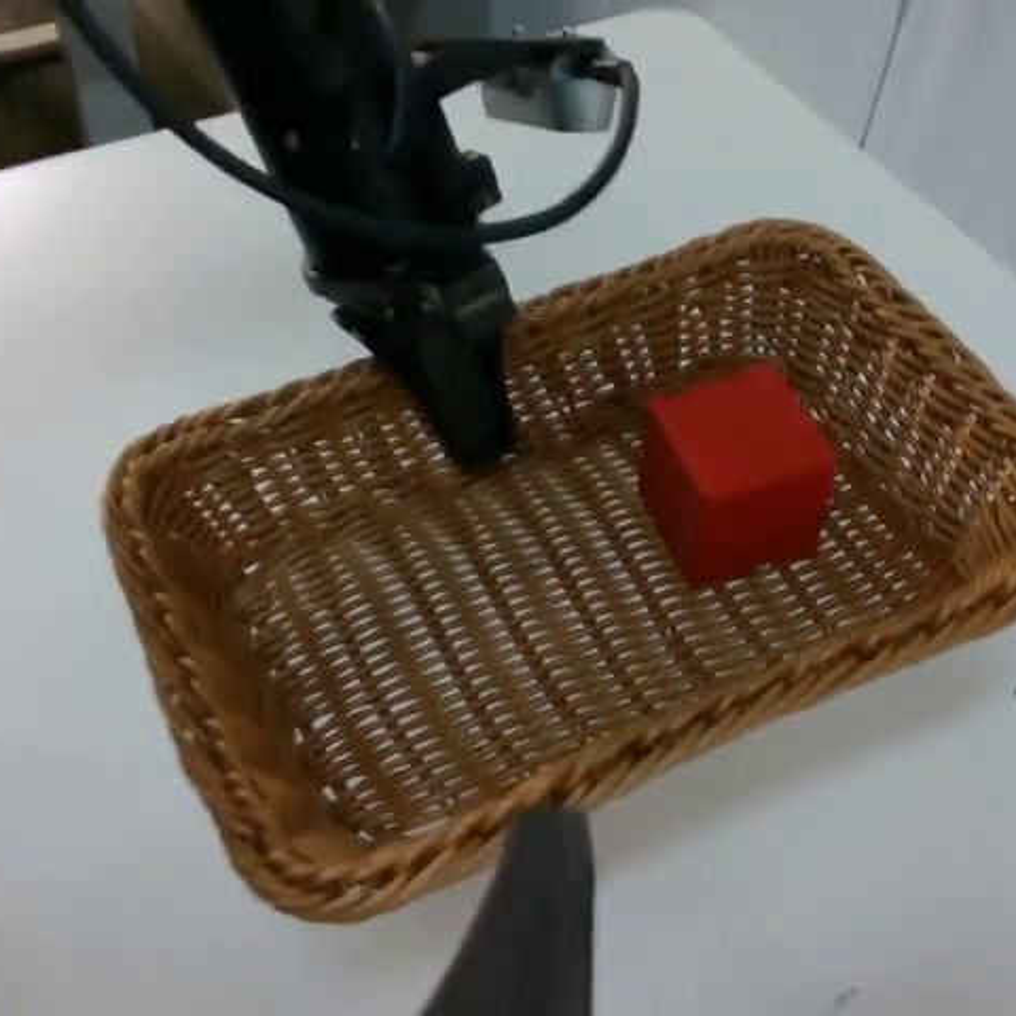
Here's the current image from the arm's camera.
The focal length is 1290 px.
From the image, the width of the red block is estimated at 8.8 centimetres.
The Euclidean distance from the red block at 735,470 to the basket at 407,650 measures 15.8 centimetres.
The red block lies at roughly 53.4 centimetres from the camera.
